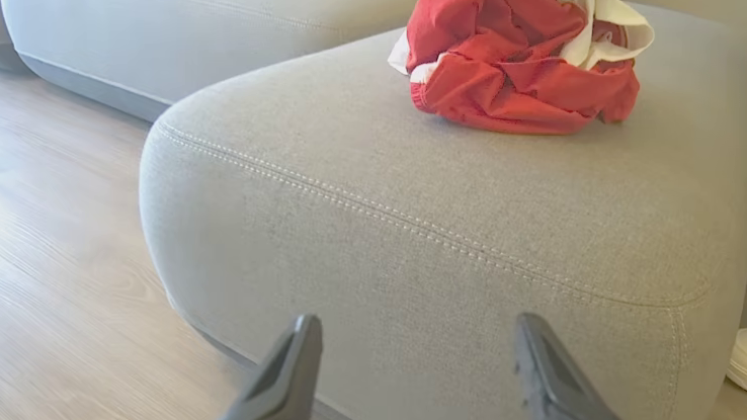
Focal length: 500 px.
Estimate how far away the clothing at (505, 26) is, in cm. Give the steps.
Real size ~ 19.7 cm
Opposite edges: (407, 26), (650, 26)
Size in pixels = 650 - 407 = 243 px
Depth = focal length * real size / size in pixels = 500 * 19.7 / 243 = 40.5 cm
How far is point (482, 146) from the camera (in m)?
0.400
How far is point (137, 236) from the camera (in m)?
0.868
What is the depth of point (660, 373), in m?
0.318
